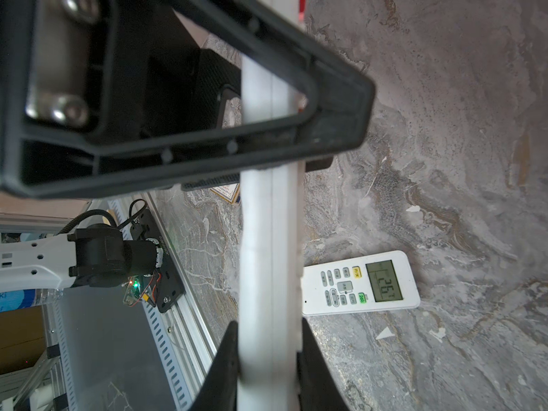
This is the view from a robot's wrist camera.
Report the depth value at the spot at pixel column 344, row 368. Give it in centimeters. Number only. -> 27.4
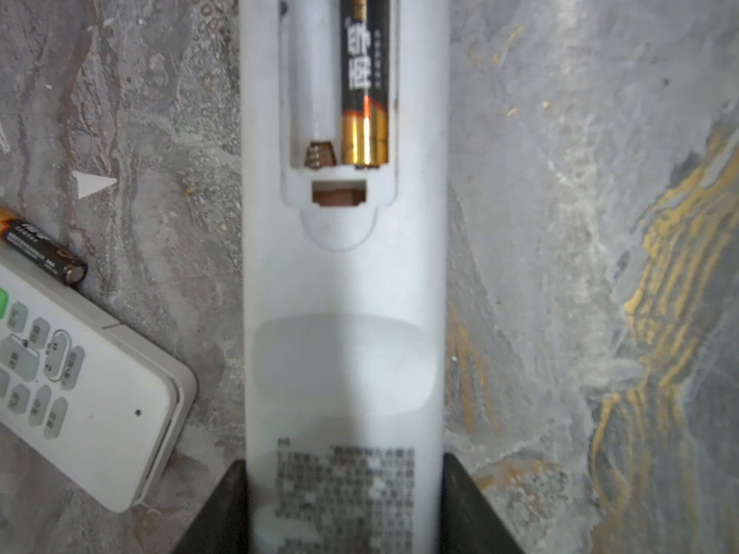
Report the depth value at the spot at pixel column 694, row 214. Give it in centimeters. Number only. -> 9.9
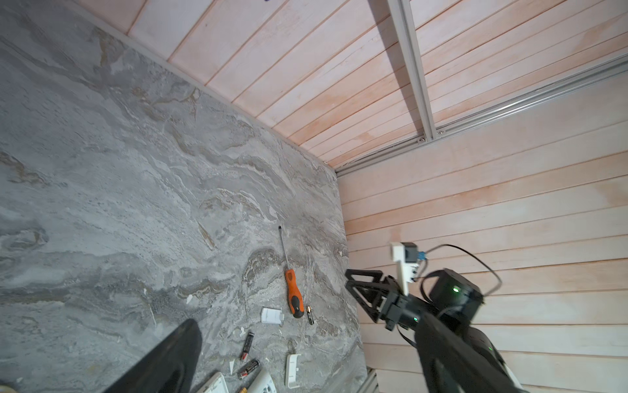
Report the depth value at the spot at pixel column 48, row 185. Give it in centimeters. Number only. -> 24.4
